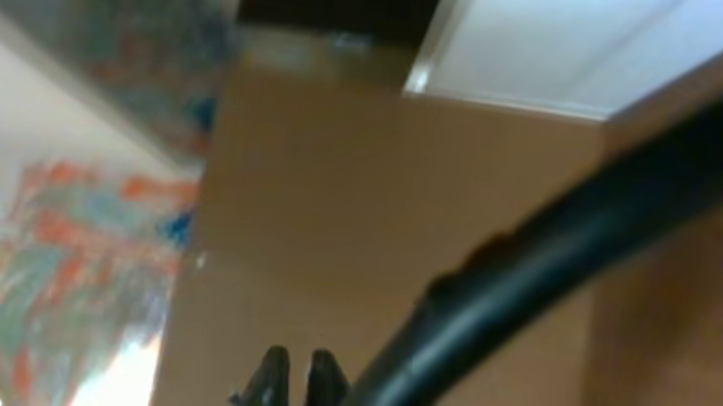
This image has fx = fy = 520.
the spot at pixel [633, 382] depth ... 0.84 m
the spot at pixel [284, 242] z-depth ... 0.95 m
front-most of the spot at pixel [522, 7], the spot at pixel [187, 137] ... the spot at pixel [522, 7]
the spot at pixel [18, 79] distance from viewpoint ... 1.42 m
